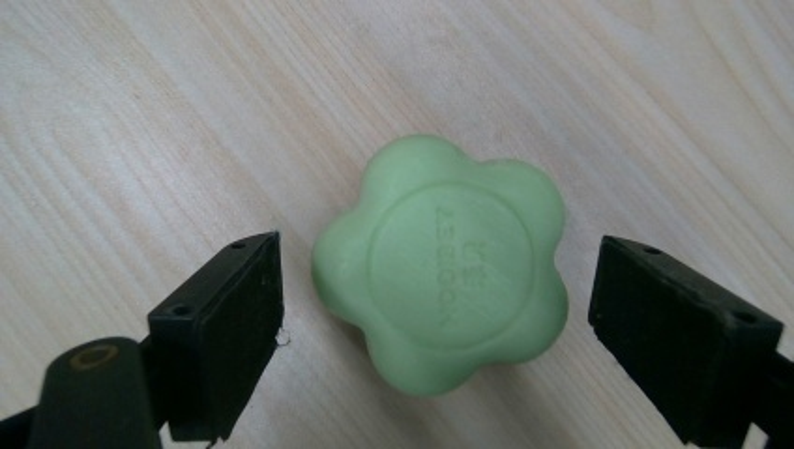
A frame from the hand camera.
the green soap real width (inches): 2.3
